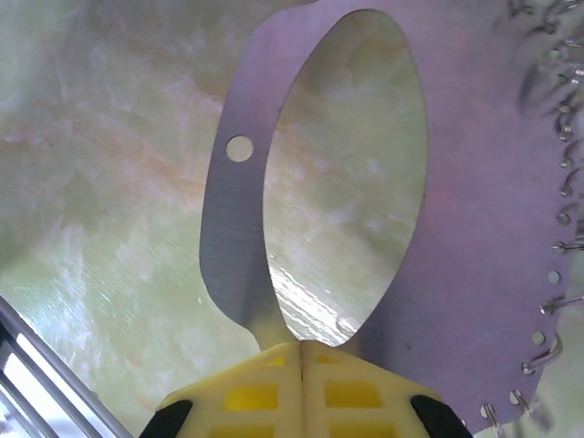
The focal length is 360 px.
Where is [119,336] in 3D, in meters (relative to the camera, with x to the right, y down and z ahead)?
(-0.103, 0.069, 0.208)

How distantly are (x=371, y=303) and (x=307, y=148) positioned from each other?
0.074m

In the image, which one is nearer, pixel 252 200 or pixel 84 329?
pixel 252 200

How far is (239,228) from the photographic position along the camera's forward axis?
11.8cm

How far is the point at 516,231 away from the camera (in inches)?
5.07

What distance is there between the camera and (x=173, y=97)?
183 mm

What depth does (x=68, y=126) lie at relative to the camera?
0.211m

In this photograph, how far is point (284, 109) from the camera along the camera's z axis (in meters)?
0.162

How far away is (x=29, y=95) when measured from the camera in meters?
0.221

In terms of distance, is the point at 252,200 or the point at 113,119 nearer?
the point at 252,200

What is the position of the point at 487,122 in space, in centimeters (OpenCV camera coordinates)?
(7.1, -3.6, 12.9)

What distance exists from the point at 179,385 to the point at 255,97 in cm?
16.0

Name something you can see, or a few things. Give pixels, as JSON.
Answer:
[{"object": "keyring", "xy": [233, 228]}]

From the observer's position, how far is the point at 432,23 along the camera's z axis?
133mm

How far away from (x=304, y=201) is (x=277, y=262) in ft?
0.105

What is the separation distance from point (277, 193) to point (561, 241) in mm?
113

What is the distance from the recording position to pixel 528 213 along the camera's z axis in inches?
5.03

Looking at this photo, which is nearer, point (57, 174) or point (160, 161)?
point (160, 161)
